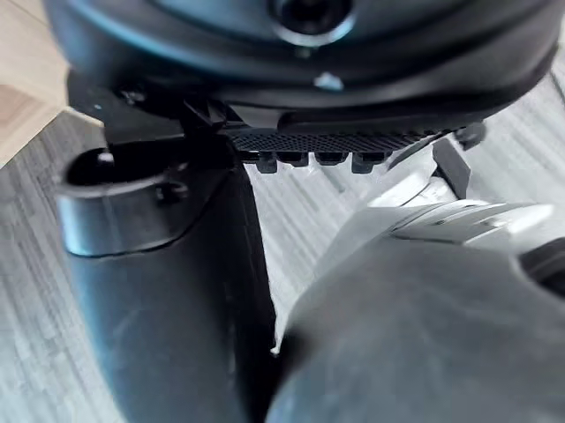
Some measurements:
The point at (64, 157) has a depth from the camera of 82 cm.
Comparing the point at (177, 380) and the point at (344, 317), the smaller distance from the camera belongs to the point at (177, 380).
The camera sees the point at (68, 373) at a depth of 77 cm.
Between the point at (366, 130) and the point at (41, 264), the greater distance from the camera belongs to the point at (41, 264).
